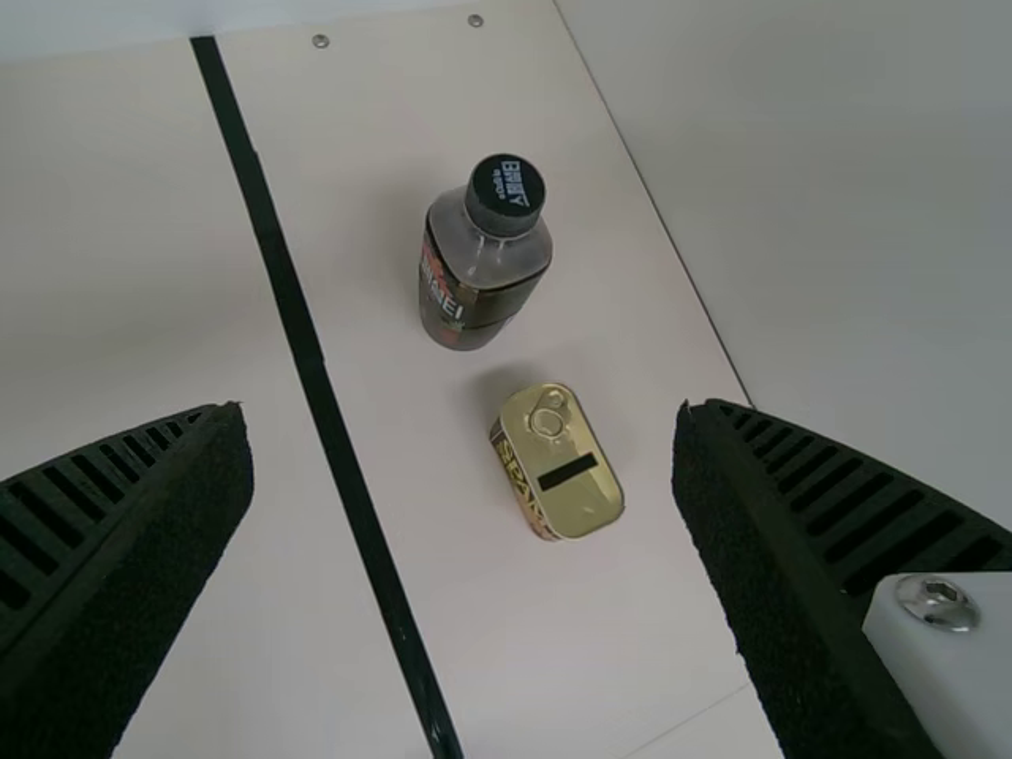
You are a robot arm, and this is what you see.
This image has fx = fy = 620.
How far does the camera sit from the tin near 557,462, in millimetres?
Roughly 399 millimetres.
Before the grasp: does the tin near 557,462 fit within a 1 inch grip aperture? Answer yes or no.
No
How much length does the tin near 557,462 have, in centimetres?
I'd put the tin near 557,462 at 10 centimetres.
